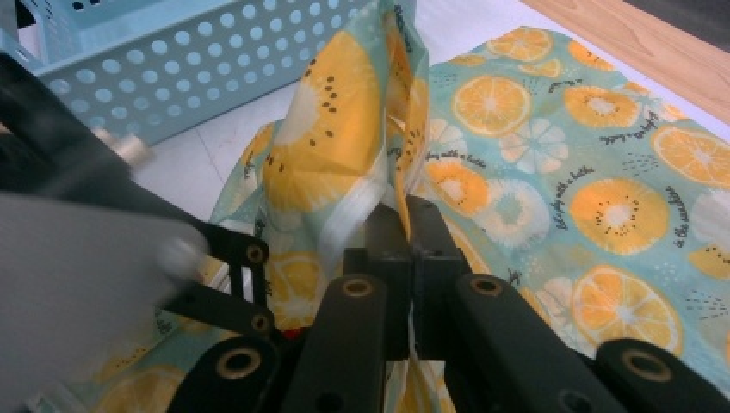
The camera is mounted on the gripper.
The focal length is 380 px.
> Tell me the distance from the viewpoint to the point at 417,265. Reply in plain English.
Looks like 7.9 cm.
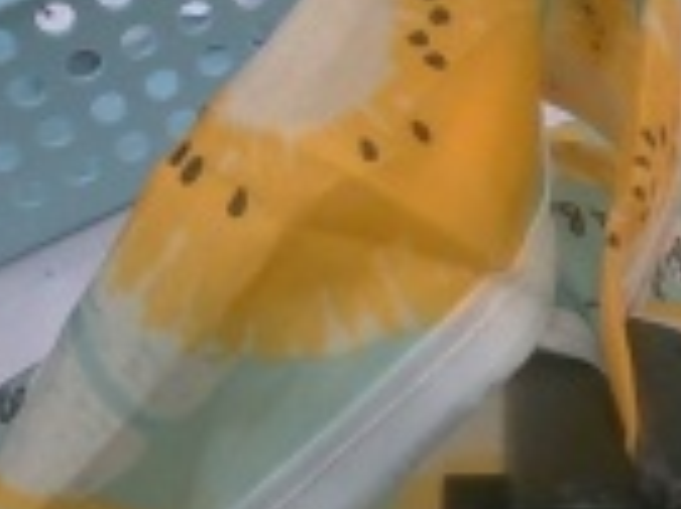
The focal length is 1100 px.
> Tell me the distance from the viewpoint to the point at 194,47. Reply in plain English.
Looks like 28.9 cm.
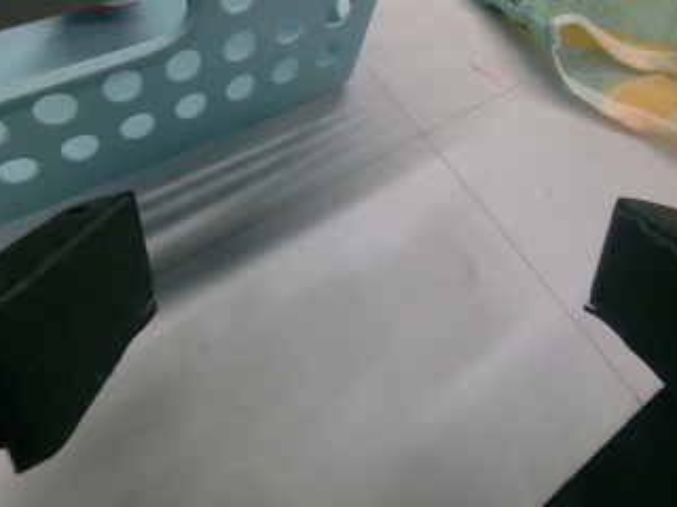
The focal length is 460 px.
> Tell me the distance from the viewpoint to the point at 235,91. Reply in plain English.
Looks like 13.0 cm.
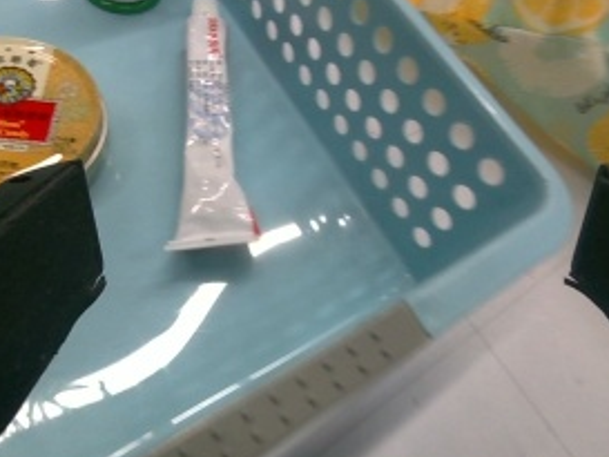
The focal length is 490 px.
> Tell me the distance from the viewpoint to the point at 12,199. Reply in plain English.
Looks like 6.5 cm.
